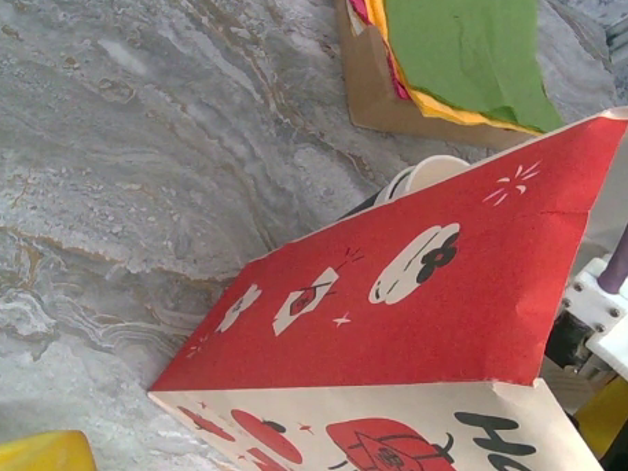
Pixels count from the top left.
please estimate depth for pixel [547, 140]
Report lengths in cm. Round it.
17
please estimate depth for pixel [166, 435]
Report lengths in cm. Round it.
32
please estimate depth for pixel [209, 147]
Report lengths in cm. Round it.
39
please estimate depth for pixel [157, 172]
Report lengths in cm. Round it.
36
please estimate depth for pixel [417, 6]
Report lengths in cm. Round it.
46
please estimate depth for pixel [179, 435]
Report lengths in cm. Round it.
33
